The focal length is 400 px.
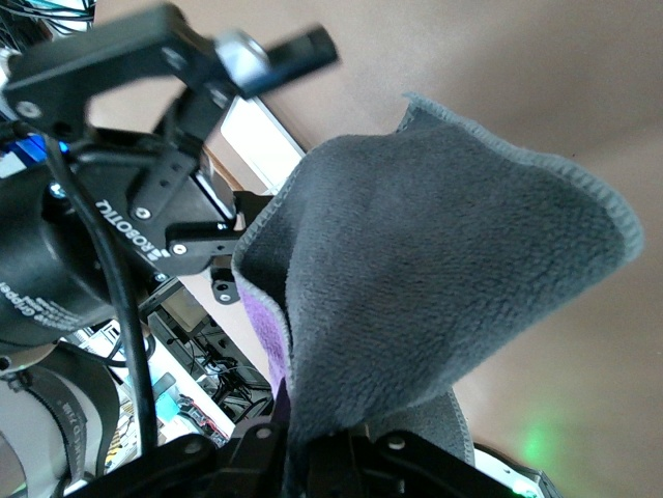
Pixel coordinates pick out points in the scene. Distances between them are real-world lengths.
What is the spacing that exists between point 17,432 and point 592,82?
467mm

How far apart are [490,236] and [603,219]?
0.03m

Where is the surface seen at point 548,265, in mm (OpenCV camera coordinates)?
(60, 4, 112)

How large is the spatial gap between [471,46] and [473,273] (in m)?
0.29

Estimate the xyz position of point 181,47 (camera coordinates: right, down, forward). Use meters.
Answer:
(-0.051, -0.068, 0.133)

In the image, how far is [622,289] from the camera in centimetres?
37.8

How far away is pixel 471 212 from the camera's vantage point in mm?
128

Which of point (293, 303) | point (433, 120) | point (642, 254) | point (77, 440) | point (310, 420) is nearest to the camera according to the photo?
point (310, 420)

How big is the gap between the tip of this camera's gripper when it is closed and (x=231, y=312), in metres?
0.92

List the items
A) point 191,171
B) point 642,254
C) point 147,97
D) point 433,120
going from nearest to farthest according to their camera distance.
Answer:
point 191,171, point 433,120, point 642,254, point 147,97

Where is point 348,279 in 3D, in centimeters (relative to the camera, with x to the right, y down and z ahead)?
(0.5, 0.9, 13.0)

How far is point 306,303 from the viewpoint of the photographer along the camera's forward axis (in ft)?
0.43

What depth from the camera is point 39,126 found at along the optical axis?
14.7 cm

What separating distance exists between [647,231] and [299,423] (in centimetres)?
36.1

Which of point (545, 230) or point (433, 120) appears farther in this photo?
point (433, 120)

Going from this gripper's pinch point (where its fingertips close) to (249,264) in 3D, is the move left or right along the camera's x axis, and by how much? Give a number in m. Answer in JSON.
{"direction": "left", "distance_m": 0.025}

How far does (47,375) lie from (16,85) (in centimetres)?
22.0

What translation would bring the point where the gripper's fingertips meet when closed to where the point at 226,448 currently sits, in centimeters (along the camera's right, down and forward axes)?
(-2.0, -0.2, -4.8)

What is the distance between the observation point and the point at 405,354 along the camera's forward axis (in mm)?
113

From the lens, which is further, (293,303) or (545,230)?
(293,303)

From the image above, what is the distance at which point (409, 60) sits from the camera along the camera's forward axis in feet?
1.23

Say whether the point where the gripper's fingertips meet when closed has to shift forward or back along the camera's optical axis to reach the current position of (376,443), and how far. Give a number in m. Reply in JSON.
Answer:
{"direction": "back", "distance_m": 0.054}

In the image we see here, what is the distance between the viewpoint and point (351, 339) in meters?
0.12

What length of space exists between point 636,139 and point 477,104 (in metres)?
0.13

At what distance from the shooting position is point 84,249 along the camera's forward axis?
19.0 centimetres

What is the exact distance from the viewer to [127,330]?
0.17 m
